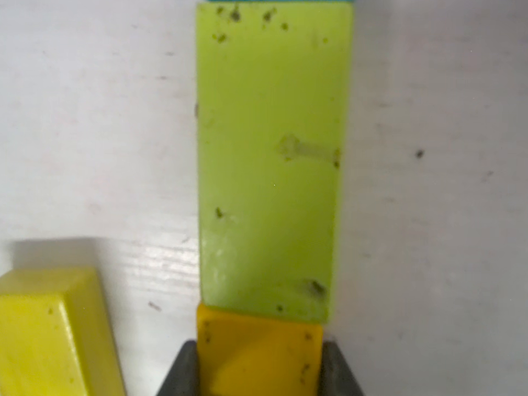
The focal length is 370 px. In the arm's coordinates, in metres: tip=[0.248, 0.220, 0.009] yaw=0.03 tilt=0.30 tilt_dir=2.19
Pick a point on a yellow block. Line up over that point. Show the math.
Yellow block: at (39, 310)
Spot straight below the gripper: (257, 361)
Gap right in the picture ~ -0.056 m
Gap up in the picture ~ 0.013 m
Picture right, in the arm's axes = (cos(yaw), sin(yaw)) = (cos(0.03), sin(0.03)) = (1.000, 0.030)
Picture up, in the arm's axes = (-sin(yaw), cos(yaw)) = (-0.030, 1.000)
Move = gap right * picture right + gap up * picture up = -0.056 * (1.000, 0.030) + 0.013 * (-0.030, 1.000) = (-0.056, 0.011) m
Target = tip + move = (0.248, 0.220) + (-0.056, 0.011) = (0.192, 0.231) m
Distance to move = sqrt((-0.056)**2 + 0.011**2) = 0.057 m
Already lined up (within 0.02 m)? 0.057 >= 0.02, so no
